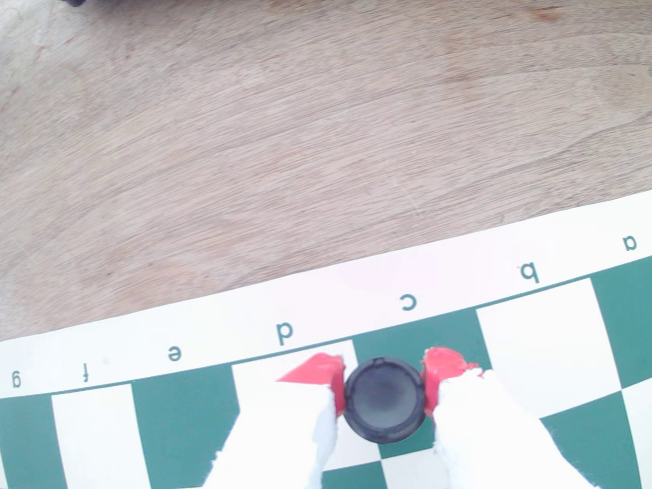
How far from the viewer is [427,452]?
0.480 feet

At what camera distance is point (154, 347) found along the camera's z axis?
0.560 ft

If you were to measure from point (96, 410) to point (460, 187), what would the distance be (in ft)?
0.469

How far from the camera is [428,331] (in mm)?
158

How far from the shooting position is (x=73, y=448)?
16.3 centimetres

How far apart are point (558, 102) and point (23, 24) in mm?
291

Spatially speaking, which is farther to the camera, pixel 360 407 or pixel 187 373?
pixel 187 373

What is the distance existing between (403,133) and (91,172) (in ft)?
0.397

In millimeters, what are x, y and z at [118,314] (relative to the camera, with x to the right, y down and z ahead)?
(-72, 23, 178)

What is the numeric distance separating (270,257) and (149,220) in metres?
0.049

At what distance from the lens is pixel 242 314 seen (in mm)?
170

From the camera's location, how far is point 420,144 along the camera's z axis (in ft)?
0.592

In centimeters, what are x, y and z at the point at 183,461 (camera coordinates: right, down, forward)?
(-4.6, 6.7, 15.6)

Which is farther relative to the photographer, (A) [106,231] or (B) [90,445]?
(A) [106,231]

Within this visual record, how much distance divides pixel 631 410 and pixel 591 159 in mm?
85

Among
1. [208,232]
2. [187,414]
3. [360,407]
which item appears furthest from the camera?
[208,232]

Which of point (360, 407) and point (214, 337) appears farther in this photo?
point (214, 337)

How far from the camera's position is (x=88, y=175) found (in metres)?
0.201

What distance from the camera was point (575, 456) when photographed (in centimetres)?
13.8

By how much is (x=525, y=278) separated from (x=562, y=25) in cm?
11.0

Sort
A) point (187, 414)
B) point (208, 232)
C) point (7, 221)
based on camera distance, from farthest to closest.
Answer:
point (7, 221)
point (208, 232)
point (187, 414)

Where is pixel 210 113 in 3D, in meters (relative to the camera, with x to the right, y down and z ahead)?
(-0.044, -0.049, 0.199)

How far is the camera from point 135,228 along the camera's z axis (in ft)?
0.617
